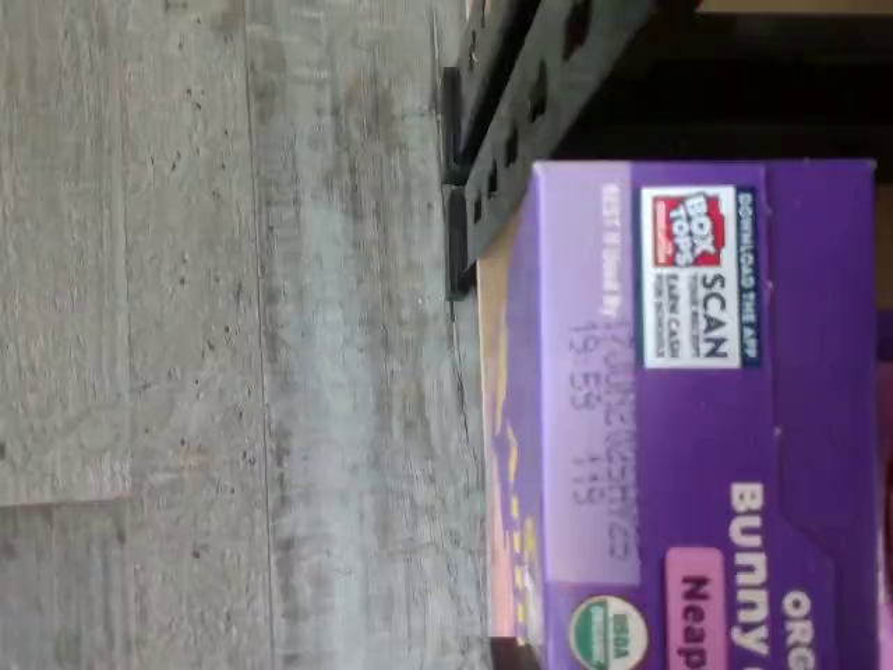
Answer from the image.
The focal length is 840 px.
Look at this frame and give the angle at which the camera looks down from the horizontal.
82°.
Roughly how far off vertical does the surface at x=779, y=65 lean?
65°.
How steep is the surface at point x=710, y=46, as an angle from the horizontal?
3°.
